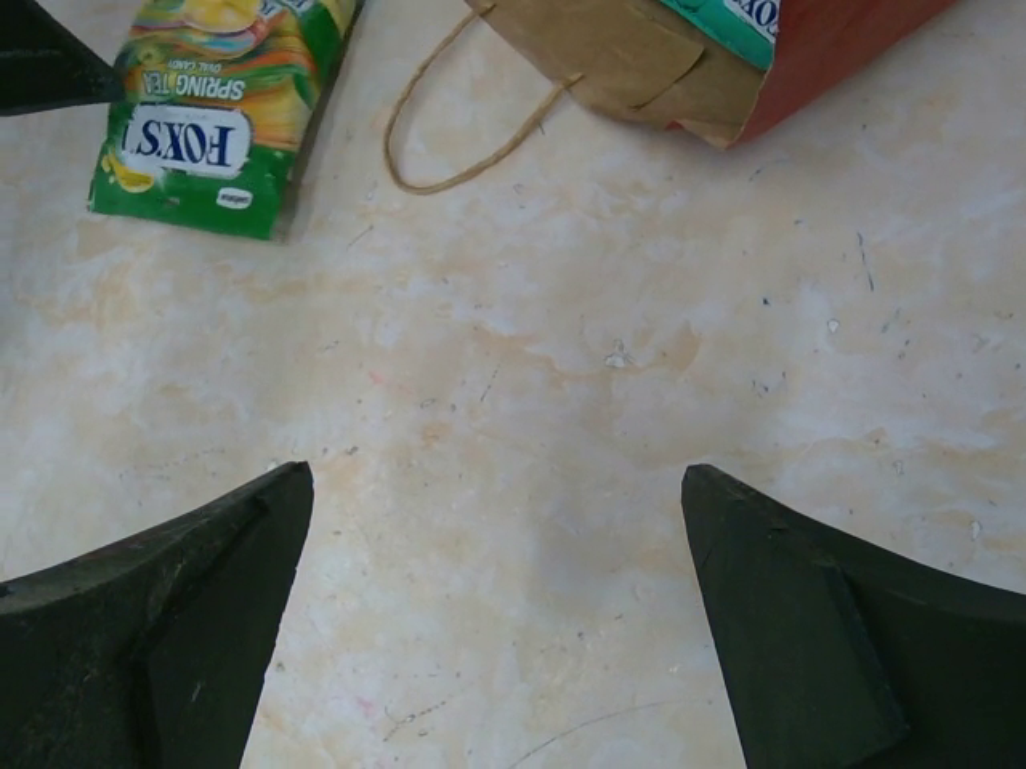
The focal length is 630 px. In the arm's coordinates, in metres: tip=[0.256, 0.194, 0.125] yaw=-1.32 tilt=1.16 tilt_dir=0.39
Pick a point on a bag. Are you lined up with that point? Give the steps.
Bag: pixel (638, 64)
Spot straight below the gripper: (588, 510)
Gap right in the picture: about 0.033 m
Gap up in the picture: about 0.188 m
Picture right, in the arm's axes = (cos(yaw), sin(yaw)) = (cos(-1.32), sin(-1.32)) = (0.248, -0.969)
Picture up, in the arm's axes = (-sin(yaw), cos(yaw)) = (0.969, 0.248)
Move = gap right * picture right + gap up * picture up = 0.033 * (0.248, -0.969) + 0.188 * (0.969, 0.248) = (0.190, 0.015) m
New position = tip + move = (0.256, 0.194) + (0.190, 0.015) = (0.446, 0.209) m
Length of the move = sqrt(0.190^2 + 0.015^2) = 0.191 m
Lined up (within 0.02 m)? 0.191 >= 0.02, so no
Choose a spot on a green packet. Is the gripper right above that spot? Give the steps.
Green packet: pixel (226, 76)
Spot straight below the gripper: (588, 510)
Gap right in the picture: about -0.176 m
Gap up in the picture: about 0.226 m
Picture right, in the arm's axes = (cos(yaw), sin(yaw)) = (cos(-1.32), sin(-1.32)) = (0.248, -0.969)
Picture up, in the arm's axes = (-sin(yaw), cos(yaw)) = (0.969, 0.248)
Move = gap right * picture right + gap up * picture up = -0.176 * (0.248, -0.969) + 0.226 * (0.969, 0.248) = (0.175, 0.227) m
New position = tip + move = (0.256, 0.194) + (0.175, 0.227) = (0.431, 0.421) m
Length of the move = sqrt(0.175^2 + 0.227^2) = 0.287 m
Lined up (within 0.02 m)? 0.287 >= 0.02, so no
